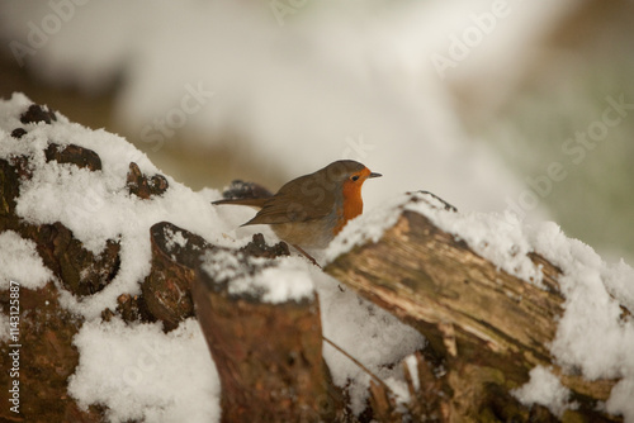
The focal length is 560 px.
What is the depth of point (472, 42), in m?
0.430
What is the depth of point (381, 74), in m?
0.447
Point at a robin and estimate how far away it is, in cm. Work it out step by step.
Location: (312, 204)
Edges: (244, 226), (381, 175)
Span in the image = √((381 − 244)² + (226 − 175)²) = 146 px
True span ≈ 11.3 cm
Distance from the camera = focal length × true span ÷ span in the image = 560 × 11.3 ÷ 146 = 43.3 cm
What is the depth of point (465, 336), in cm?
27.0
